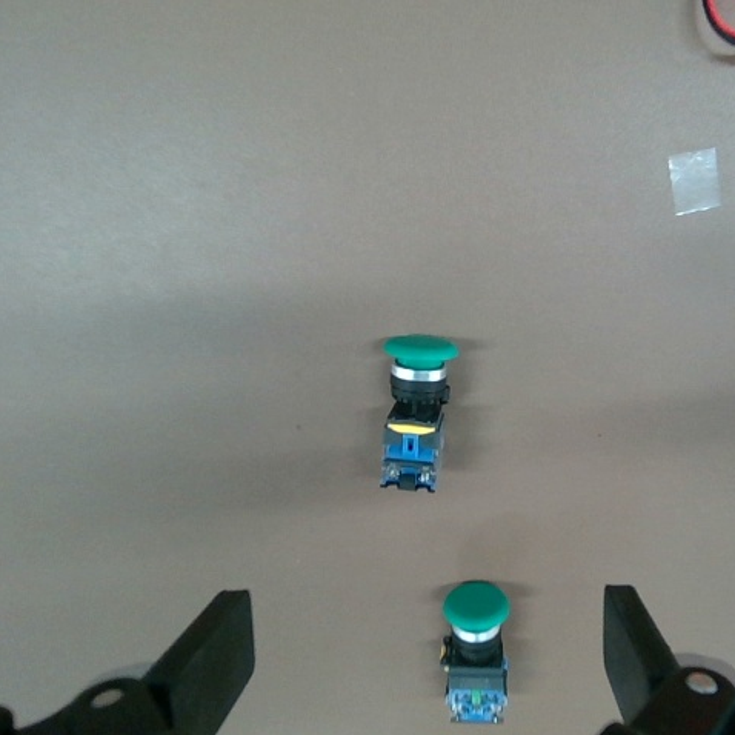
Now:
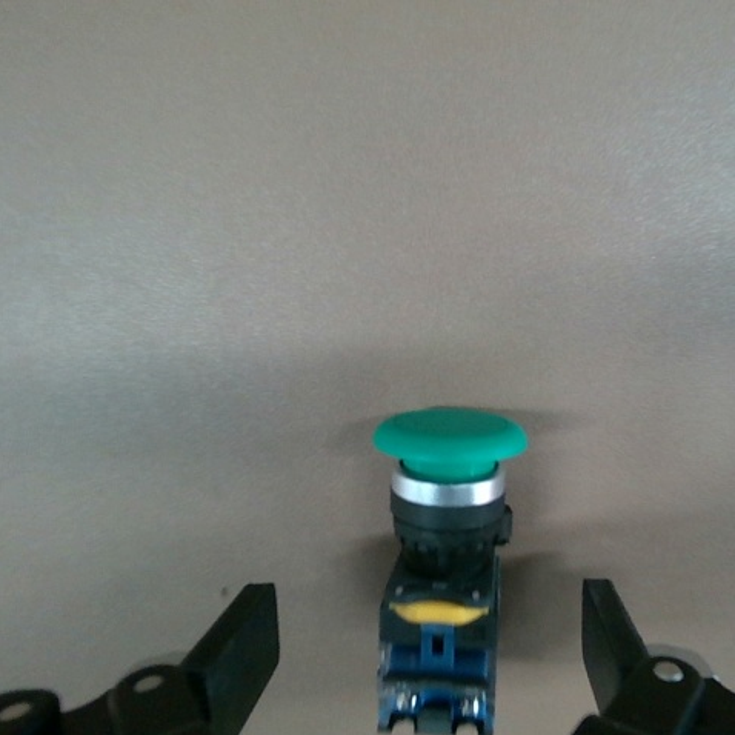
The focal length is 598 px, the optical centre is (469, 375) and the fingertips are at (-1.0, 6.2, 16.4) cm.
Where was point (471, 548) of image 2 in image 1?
[428, 401]
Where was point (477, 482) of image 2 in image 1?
[433, 370]
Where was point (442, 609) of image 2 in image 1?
[413, 427]
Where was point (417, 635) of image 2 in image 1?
[401, 440]
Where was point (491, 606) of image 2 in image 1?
[436, 428]
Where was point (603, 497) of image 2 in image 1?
[498, 384]
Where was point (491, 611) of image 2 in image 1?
[436, 431]
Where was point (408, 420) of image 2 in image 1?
[401, 339]
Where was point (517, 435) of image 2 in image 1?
[454, 349]
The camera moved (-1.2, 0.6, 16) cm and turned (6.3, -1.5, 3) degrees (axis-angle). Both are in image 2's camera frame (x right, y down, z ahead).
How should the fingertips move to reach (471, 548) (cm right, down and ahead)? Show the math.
Same point in image 1: (428, 401)
Lens distortion: small
Without the rotation = (428, 401) rotated by (-6.3, 1.5, -3) degrees = (447, 469)
Parallax in y = 469 - 548 = -79 px
Pixels from centre = 469 - 375 = 94 px
Depth = (focal length * move down - pixels from centre * move ahead) / parallax = (598 * 0.6 - 94 * 16) / (-79) = (358.8 - 1504) / (-79) = -1145.2 / (-79) = 14.5 cm
Right of the camera = (x - centre x) * depth / focal length = (471 - 469) * 14.5 / 598 = 0.0 cm
Down from the camera = (y - centre y) * depth / focal length = (548 - 375) * 14.5 / 598 = 4.2 cm
From the fingertips = (right, down, depth) - fingertips = (0.0, 4.2, 14.5) - (-1.0, 6.2, 16.4) = (1.0, -2.0, -1.9) cm
If I closed now, would that point be between the fingertips? no
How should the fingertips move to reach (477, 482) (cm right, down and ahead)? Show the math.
Same point in image 1: (433, 370)
Lens distortion: small
Without the rotation = (433, 370) rotated by (-6.3, 1.5, -3) degrees = (450, 437)
Parallax in y = 437 - 482 = -45 px
Pixels from centre = 437 - 375 = 62 px
Depth = (focal length * move down - pixels from centre * move ahead) / parallax = (598 * 0.6 - 62 * 16) / (-45) = (358.8 - 992) / (-45) = -633.2 / (-45) = 14.1 cm
Right of the camera = (x - centre x) * depth / focal length = (477 - 469) * 14.1 / 598 = 0.2 cm
Down from the camera = (y - centre y) * depth / focal length = (482 - 375) * 14.1 / 598 = 2.5 cm
From the fingertips = (right, down, depth) - fingertips = (0.2, 2.5, 14.1) - (-1.0, 6.2, 16.4) = (1.2, -3.7, -2.3) cm
If I closed now, would that point be between the fingertips? no
